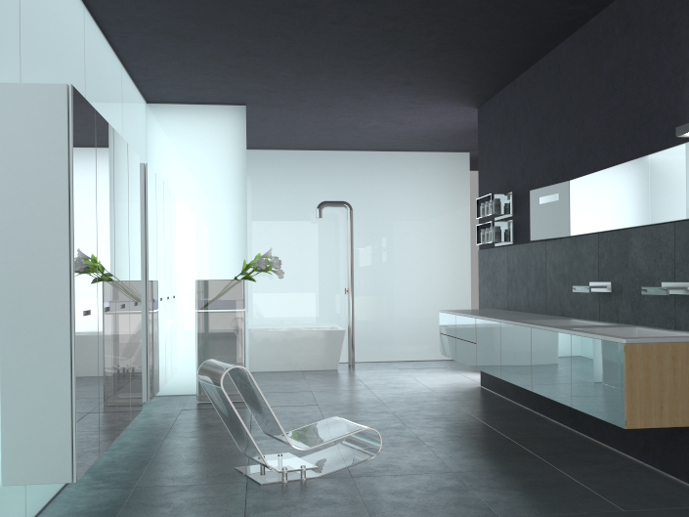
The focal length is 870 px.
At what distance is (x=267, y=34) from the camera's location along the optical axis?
8.27 metres

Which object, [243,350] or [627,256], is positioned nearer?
[627,256]

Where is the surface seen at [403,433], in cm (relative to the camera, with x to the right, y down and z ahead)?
(56, 167, 821)

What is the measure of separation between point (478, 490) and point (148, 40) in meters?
5.30

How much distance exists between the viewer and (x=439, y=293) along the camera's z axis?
51.1 feet

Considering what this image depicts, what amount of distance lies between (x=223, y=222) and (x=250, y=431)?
3691 mm

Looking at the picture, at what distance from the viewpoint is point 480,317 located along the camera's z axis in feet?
28.7

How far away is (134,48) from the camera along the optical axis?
8.78 meters

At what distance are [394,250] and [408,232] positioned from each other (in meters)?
0.42

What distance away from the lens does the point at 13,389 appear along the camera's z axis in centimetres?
486

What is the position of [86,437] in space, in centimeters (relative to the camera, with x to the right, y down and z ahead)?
(-151, 105, 517)

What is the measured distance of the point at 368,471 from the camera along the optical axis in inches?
260

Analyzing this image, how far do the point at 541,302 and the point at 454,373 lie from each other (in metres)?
4.51

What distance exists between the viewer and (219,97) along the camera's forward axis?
36.3 feet

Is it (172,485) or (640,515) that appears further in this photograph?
(172,485)

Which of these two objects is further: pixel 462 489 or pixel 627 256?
pixel 627 256

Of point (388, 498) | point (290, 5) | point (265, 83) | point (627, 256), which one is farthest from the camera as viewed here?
point (265, 83)

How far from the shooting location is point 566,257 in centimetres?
831

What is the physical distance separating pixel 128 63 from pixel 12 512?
219 inches

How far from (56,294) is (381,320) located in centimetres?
1084

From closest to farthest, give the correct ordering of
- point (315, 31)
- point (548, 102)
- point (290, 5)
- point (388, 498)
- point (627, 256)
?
point (388, 498), point (627, 256), point (290, 5), point (315, 31), point (548, 102)

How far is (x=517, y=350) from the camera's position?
24.6 feet

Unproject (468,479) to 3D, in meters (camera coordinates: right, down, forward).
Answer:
(0.91, 1.62, 6.26)
